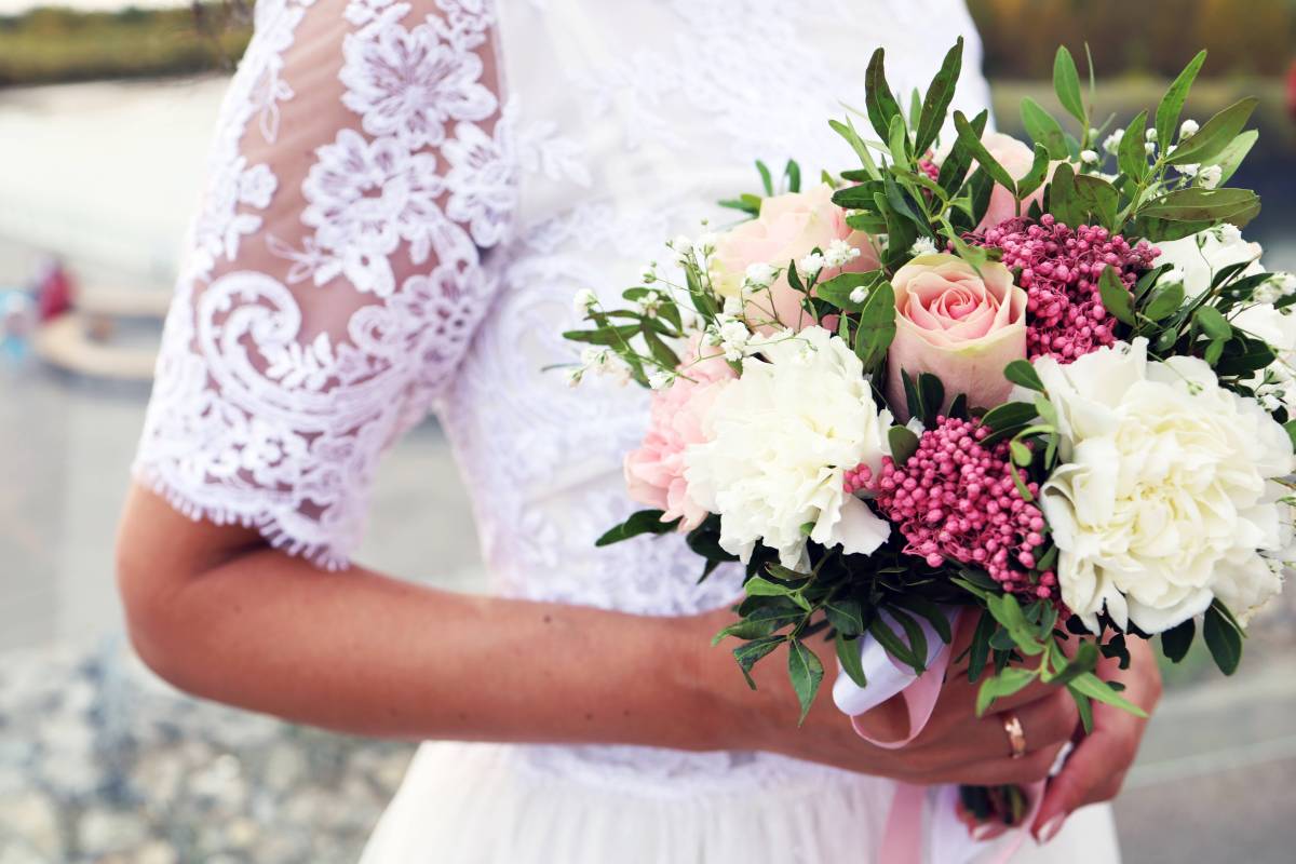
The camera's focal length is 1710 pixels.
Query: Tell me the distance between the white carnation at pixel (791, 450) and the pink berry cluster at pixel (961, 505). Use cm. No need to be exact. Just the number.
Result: 6
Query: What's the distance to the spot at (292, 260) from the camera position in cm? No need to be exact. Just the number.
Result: 75
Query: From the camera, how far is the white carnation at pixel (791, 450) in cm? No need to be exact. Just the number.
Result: 60
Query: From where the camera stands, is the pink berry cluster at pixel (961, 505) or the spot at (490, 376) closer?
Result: pink berry cluster at pixel (961, 505)
